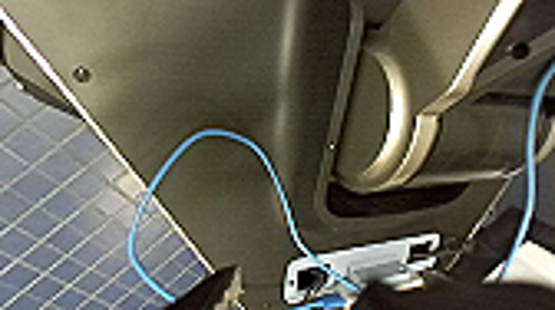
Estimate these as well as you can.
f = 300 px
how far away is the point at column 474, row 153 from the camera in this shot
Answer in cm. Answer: around 21.7 cm
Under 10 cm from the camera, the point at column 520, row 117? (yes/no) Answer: no
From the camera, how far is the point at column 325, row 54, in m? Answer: around 0.221 m
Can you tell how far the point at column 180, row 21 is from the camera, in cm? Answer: around 20.3 cm
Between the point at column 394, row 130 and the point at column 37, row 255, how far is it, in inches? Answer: around 24.9 in
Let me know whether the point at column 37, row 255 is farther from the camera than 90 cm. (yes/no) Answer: no
